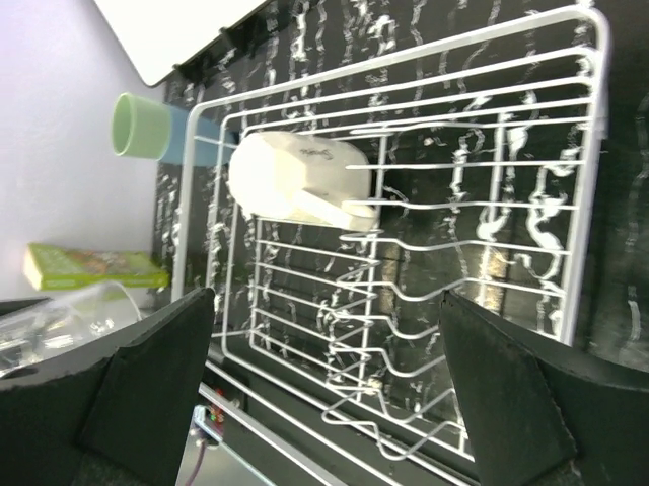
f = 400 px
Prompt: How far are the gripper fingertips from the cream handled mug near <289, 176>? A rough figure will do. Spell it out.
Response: Nineteen centimetres

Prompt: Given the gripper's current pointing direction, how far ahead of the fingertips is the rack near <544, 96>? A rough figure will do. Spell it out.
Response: Twenty centimetres

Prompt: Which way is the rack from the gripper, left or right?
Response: Right

